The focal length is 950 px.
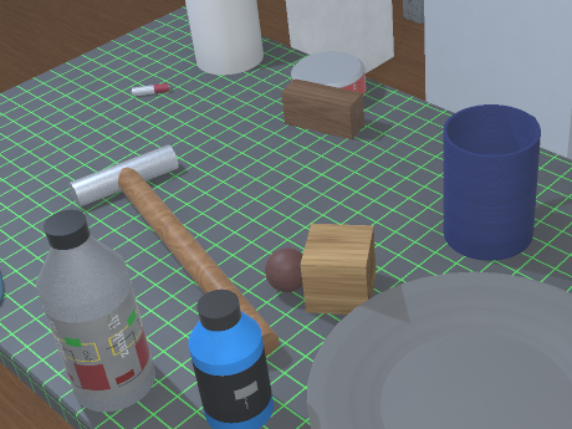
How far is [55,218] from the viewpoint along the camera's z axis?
69.4 centimetres

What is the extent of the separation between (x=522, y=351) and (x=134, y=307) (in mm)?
309

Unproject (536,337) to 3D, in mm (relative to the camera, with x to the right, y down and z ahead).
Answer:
(204, 100, 765)

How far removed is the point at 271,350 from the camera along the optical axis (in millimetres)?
790

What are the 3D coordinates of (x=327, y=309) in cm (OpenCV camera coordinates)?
(3.6, 8.1, 82.0)

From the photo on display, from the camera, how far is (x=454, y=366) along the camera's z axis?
2.474 feet

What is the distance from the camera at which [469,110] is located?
849 millimetres

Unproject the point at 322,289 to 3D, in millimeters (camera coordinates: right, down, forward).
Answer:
(31, 63, 807)

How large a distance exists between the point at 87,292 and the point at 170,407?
0.127m

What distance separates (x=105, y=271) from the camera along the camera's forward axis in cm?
70.0

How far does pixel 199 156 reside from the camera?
104.0cm

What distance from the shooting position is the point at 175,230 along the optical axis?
89.8cm

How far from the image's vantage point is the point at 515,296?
0.791m

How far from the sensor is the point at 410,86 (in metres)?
2.829
